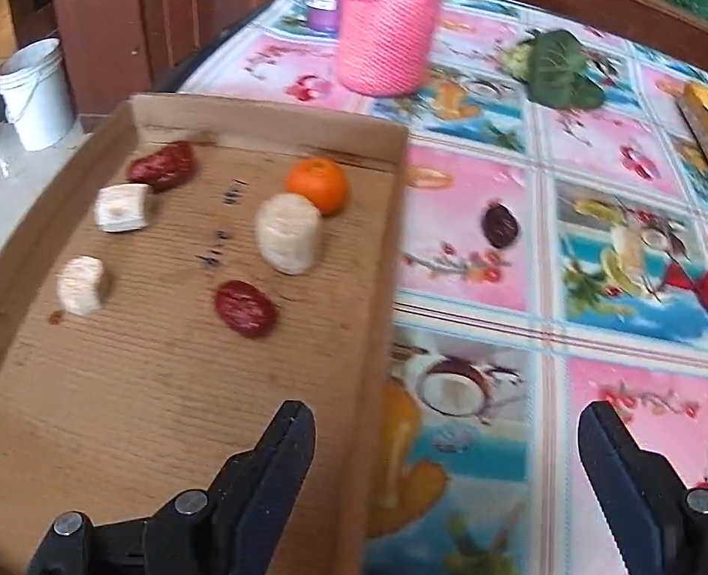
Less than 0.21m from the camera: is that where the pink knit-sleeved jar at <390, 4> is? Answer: no
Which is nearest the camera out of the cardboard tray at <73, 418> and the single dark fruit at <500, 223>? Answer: cardboard tray
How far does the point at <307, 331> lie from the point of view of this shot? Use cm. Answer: 22
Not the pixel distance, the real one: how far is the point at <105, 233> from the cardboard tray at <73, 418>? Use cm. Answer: 11
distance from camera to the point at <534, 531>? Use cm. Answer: 17
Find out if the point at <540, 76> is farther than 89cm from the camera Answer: no
